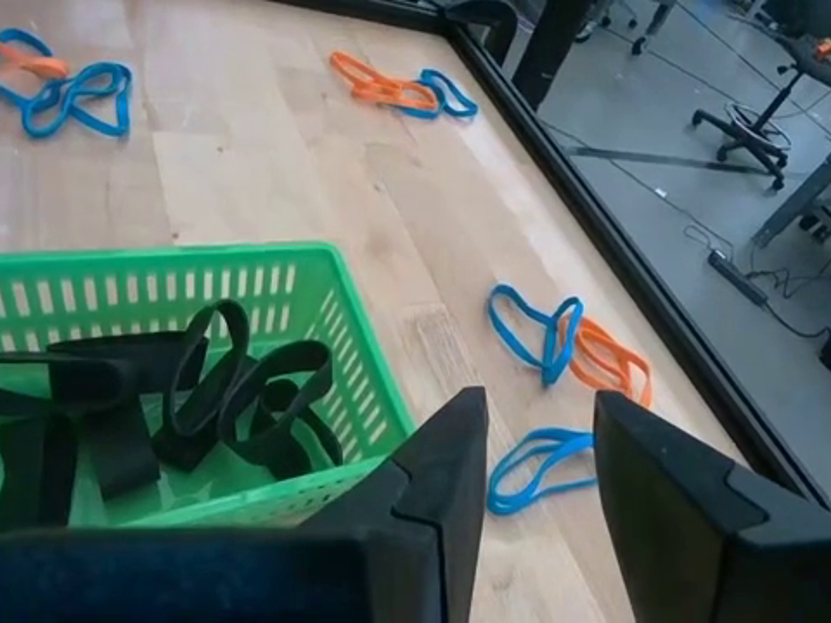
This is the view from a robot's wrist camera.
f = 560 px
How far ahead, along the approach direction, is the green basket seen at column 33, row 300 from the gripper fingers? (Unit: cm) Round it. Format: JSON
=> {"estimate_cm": 10}
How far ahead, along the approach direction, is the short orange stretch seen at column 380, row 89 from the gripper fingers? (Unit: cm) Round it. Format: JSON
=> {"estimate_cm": 41}
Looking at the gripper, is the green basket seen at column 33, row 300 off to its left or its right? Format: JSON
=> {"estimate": "left"}
